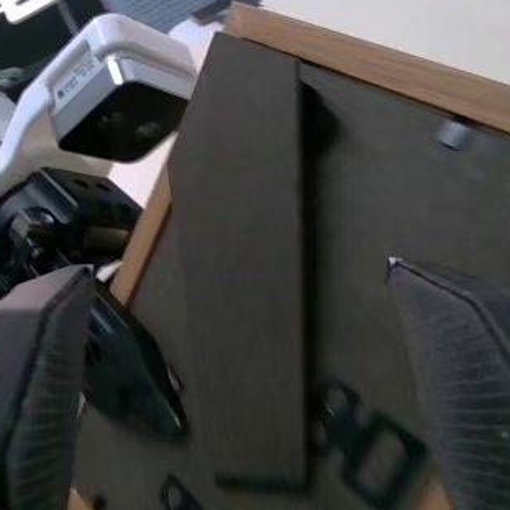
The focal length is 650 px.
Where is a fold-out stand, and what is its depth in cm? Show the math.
Location: (256, 273)
Edges: (234, 38), (242, 485)
Size in pixels = √((242 - 234)² + (485 - 38)²) = 447 px
True size ≈ 12.7 cm
Depth = focal length · true size / size in pixels = 650 · 12.7 / 447 = 18.5 cm
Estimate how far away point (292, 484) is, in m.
0.162
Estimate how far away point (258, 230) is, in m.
0.177
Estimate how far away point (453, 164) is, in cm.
14.8
